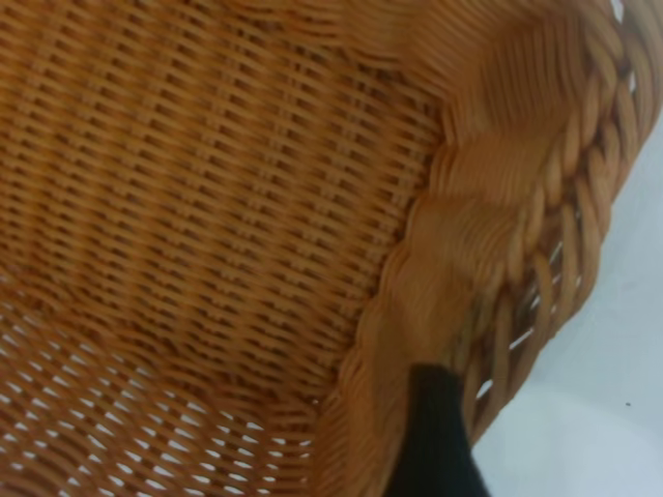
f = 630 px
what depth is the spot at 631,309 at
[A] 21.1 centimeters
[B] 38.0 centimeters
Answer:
[A] 21.1 centimeters
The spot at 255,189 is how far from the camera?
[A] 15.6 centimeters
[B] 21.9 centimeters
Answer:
[B] 21.9 centimeters
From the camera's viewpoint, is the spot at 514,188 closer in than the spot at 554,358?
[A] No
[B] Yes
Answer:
[B] Yes
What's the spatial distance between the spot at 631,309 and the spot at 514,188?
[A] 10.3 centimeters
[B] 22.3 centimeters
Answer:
[A] 10.3 centimeters
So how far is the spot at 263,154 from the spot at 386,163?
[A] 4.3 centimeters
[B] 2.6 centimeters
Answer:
[A] 4.3 centimeters
